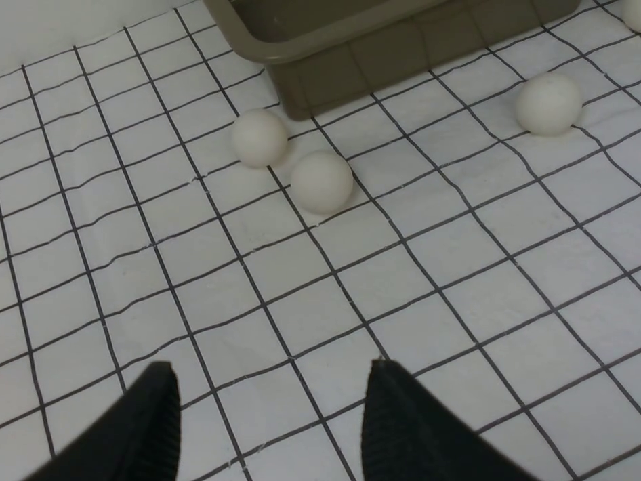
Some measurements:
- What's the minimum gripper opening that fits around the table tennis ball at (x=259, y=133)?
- 38 mm.
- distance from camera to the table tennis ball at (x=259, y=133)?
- 417 mm.
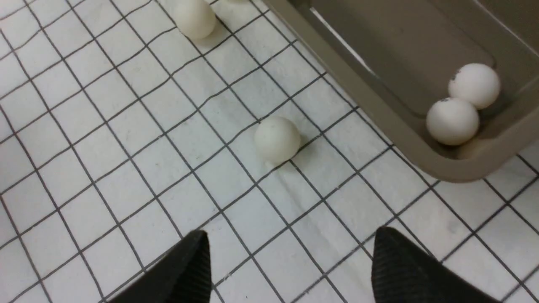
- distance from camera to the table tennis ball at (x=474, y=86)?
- 318 mm.
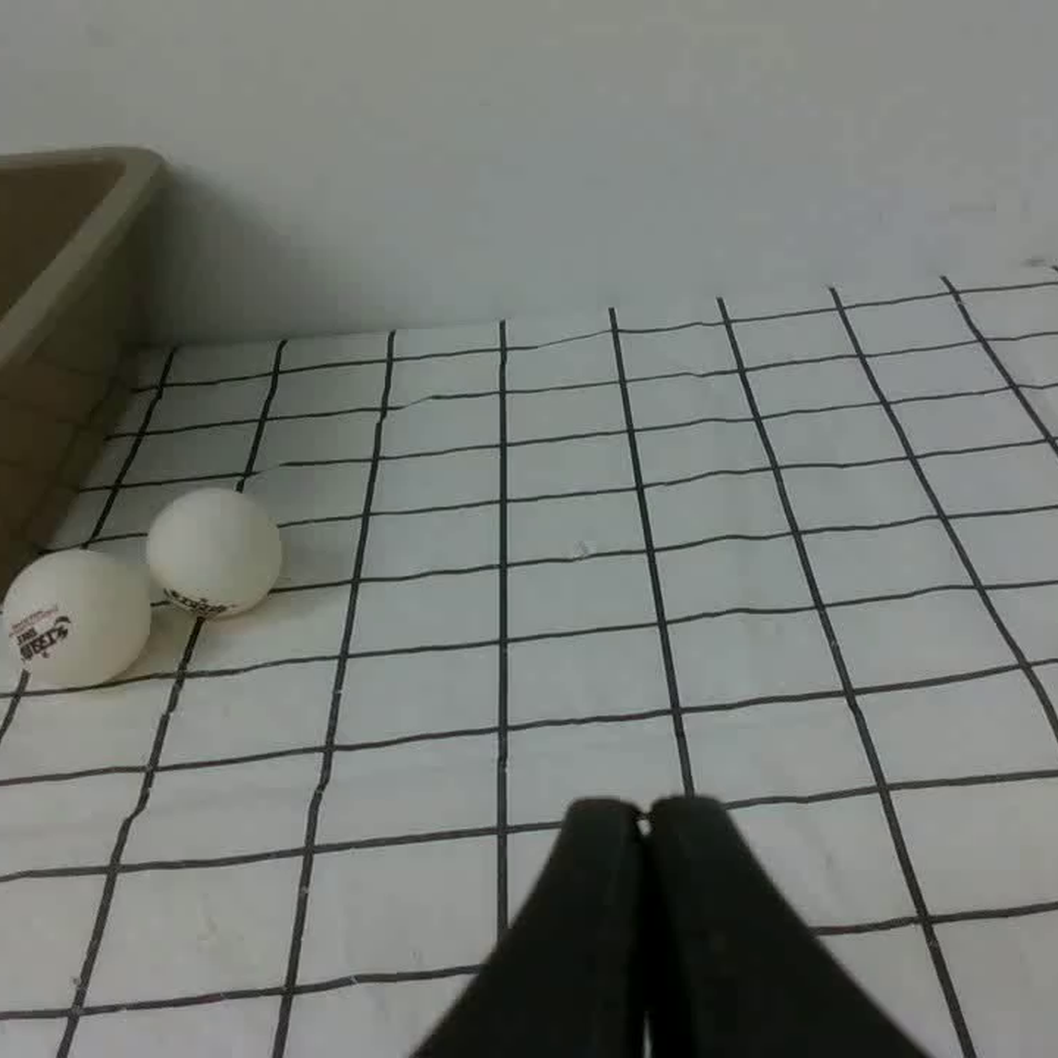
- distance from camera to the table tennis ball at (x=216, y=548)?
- 400 mm.
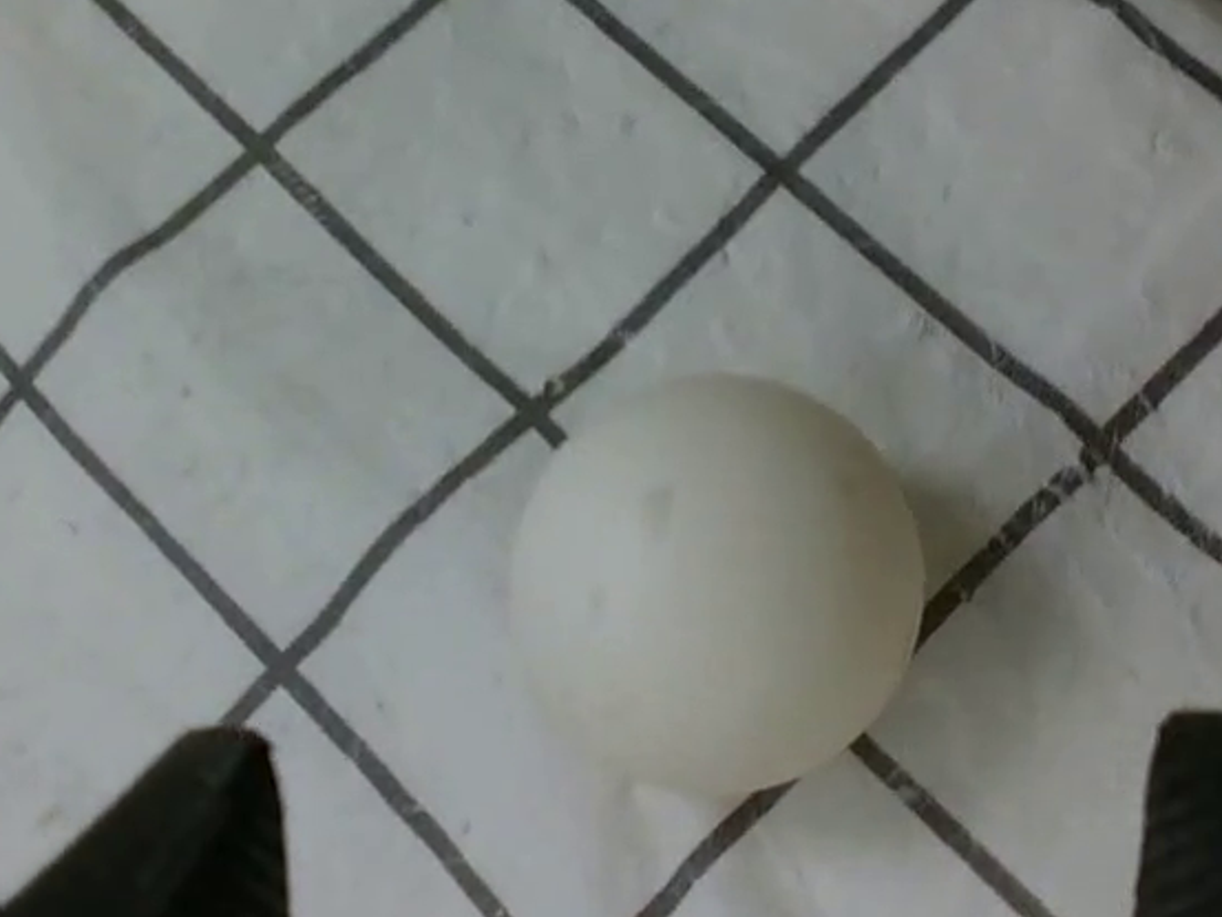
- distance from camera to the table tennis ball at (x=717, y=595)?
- 178 mm.
